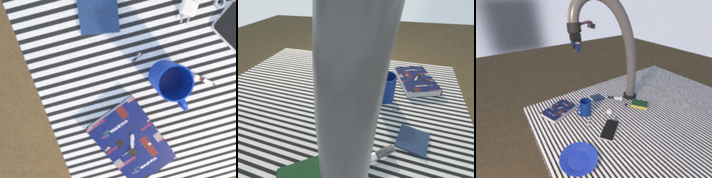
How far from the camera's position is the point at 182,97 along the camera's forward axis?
0.387m

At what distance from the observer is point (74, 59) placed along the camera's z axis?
0.454m

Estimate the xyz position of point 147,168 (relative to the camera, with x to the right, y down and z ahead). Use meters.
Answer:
(0.068, 0.184, 0.487)

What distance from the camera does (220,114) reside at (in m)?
0.491

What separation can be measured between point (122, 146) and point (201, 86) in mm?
222

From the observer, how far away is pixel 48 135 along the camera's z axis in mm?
1342

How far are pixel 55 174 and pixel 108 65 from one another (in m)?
1.184

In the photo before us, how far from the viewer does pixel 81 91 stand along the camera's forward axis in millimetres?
469

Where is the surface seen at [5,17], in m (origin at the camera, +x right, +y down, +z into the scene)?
(-0.581, -0.363, 1.195)

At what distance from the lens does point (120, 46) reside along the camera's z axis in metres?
0.451

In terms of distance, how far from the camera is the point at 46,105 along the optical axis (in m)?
0.473

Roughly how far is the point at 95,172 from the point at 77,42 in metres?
0.301

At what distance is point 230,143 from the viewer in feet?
1.667

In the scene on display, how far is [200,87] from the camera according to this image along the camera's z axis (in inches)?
18.70

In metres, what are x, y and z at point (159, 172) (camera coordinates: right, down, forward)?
(0.102, 0.205, 0.518)
